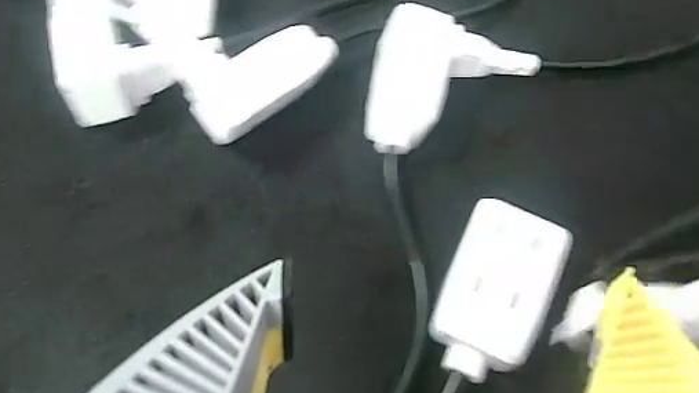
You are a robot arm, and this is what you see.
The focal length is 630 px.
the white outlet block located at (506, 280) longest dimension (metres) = 0.06
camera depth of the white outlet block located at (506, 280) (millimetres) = 198
